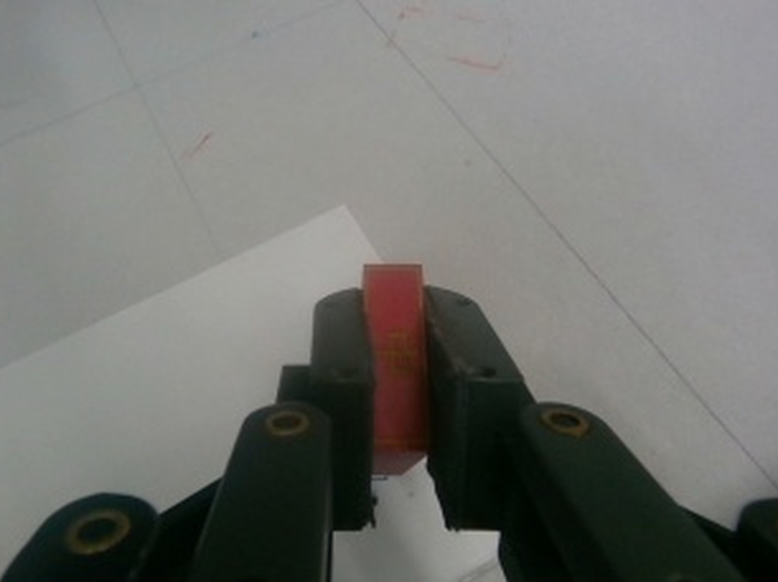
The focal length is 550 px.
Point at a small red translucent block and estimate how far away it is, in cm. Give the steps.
Position in the image: (392, 288)
Endpoints: (392, 264), (401, 472)
Size in pixels = sqrt((401 - 392)**2 + (472 - 264)**2) = 208 px
Physical size ~ 4.0 cm
Depth = focal length * physical size / size in pixels = 550 * 4.0 / 208 = 10.6 cm
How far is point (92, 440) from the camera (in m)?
0.148
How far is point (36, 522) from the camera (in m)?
0.140
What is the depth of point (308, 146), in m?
0.186
